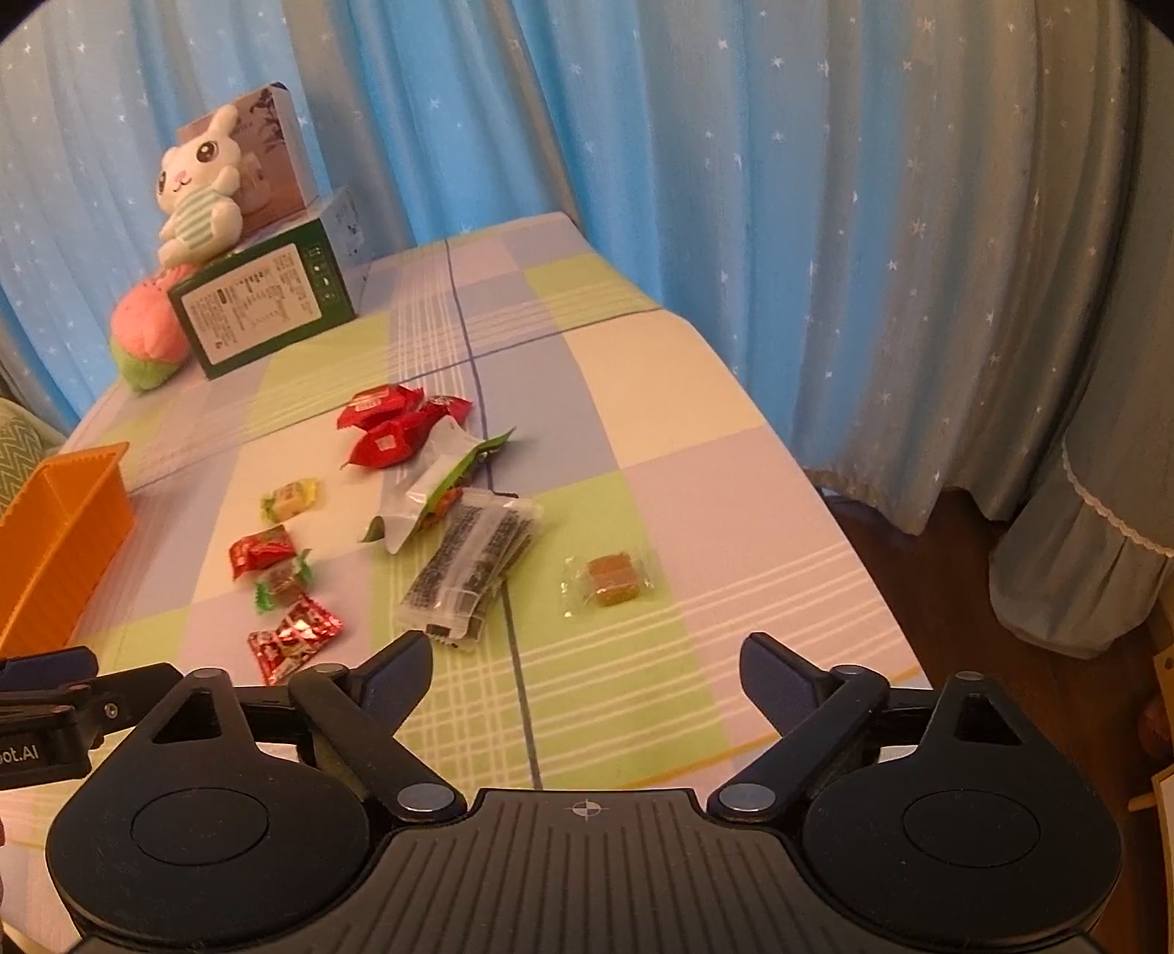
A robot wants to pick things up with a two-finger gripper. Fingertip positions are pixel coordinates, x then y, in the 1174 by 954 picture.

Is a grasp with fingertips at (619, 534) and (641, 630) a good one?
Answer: Yes

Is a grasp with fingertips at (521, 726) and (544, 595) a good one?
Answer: No

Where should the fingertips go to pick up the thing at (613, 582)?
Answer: [[601, 550], [614, 619]]

